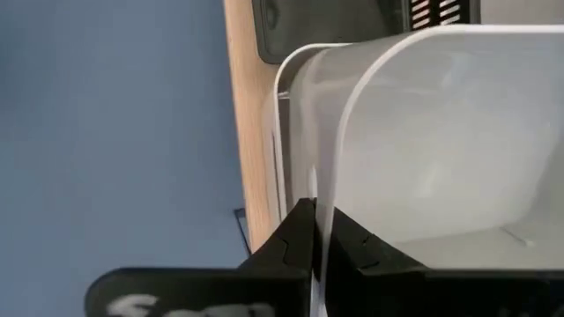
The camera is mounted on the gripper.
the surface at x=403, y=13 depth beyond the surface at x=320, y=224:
166 mm
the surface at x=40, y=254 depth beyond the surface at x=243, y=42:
101 mm
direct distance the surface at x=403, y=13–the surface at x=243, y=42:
145 mm
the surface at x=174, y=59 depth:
343 mm
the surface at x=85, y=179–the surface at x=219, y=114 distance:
172 mm
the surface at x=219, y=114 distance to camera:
363 mm
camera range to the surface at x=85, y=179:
328 mm
